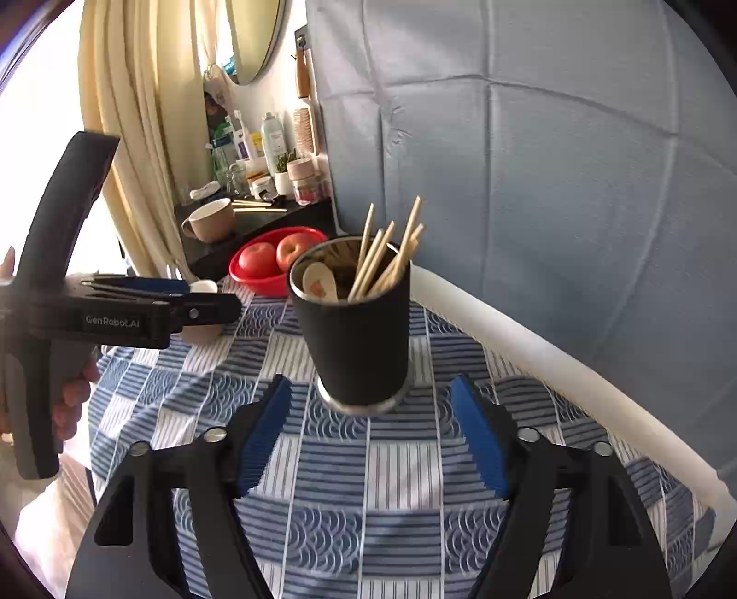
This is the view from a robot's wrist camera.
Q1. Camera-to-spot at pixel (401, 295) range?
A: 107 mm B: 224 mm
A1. B: 224 mm

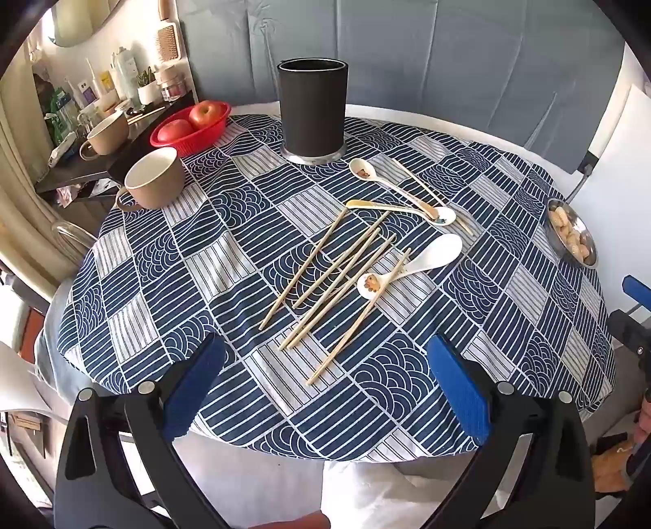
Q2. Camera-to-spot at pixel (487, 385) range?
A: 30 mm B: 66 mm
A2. B: 66 mm

